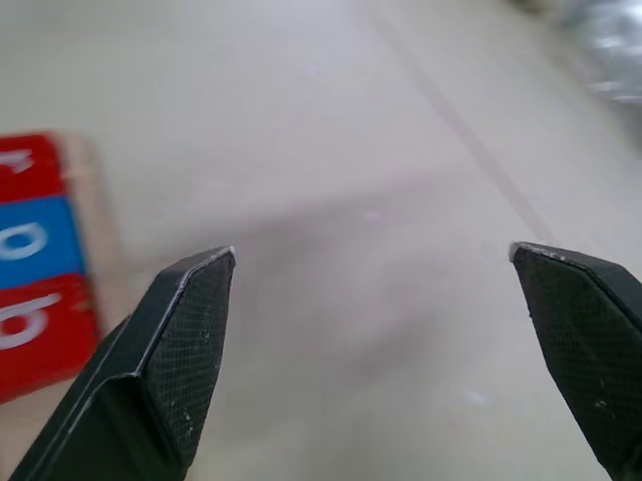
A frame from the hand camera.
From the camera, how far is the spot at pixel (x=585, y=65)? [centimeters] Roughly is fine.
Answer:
roughly 28 cm
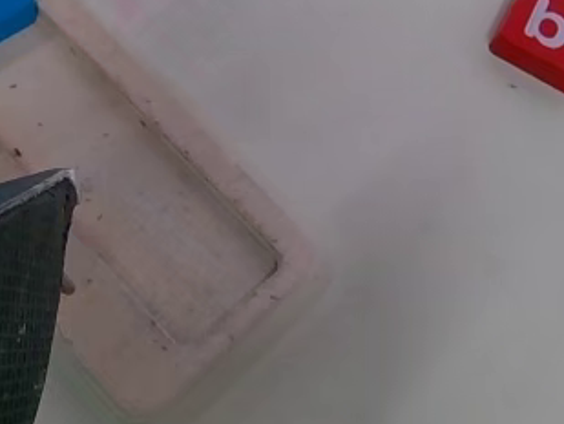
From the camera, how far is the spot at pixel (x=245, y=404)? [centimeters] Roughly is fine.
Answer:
roughly 16 cm
